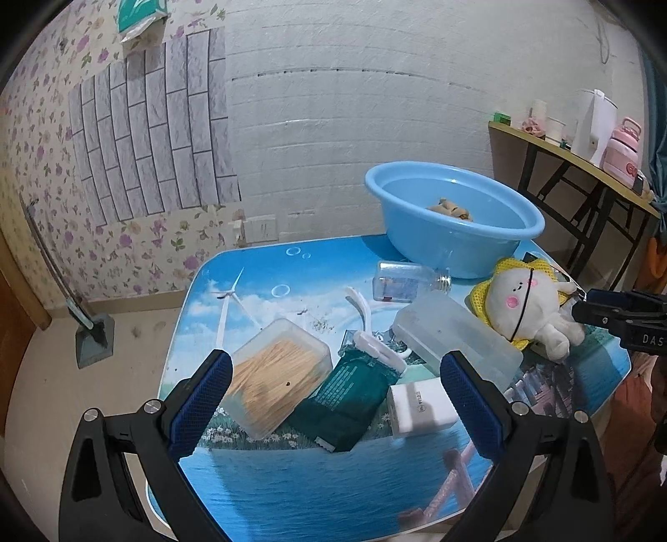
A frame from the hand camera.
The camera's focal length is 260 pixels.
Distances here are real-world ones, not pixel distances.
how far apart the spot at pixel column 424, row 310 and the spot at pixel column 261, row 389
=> 14.9 cm
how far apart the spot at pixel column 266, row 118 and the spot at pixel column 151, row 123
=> 37.6 cm
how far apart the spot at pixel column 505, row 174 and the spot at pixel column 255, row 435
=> 116.7 cm
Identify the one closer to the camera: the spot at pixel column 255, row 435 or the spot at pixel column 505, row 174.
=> the spot at pixel column 255, row 435
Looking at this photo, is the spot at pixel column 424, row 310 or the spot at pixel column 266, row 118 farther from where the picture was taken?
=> the spot at pixel column 266, row 118
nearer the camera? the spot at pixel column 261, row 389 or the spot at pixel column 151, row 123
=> the spot at pixel column 261, row 389
